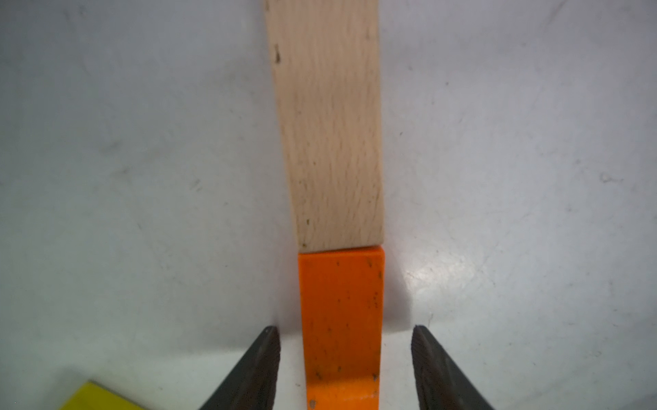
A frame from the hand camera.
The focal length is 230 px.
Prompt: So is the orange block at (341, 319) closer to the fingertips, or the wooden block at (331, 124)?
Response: The orange block

